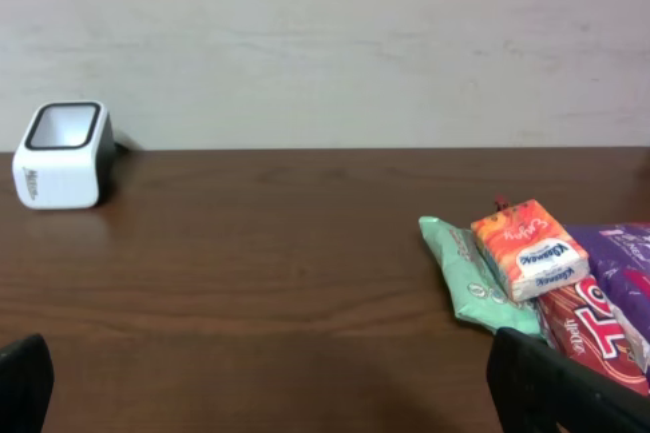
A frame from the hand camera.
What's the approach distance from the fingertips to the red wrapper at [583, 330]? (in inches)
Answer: Around 6.0 inches forward.
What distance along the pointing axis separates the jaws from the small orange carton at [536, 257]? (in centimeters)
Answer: Close to 19.6 centimeters.
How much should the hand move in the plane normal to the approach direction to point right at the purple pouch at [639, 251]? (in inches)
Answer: It's 10.8 inches right and 3.3 inches down.
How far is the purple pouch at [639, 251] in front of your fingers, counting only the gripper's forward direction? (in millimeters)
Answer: 205 millimeters in the pointing direction.
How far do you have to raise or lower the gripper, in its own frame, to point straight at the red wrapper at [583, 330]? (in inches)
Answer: You'd move 4.5 inches down.
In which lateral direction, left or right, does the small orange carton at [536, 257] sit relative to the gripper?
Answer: I'd say right.
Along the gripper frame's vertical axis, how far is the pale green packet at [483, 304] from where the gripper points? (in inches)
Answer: Go 4.6 inches down.
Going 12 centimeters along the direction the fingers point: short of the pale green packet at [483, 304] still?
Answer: Yes.
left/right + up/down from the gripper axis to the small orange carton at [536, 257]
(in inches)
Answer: You'd move 7.6 inches right and 3.3 inches down.
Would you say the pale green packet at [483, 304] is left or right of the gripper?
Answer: Right, I think.
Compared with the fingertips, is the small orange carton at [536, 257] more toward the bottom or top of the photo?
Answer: The small orange carton at [536, 257] is nearer the top of the photo than the fingertips.
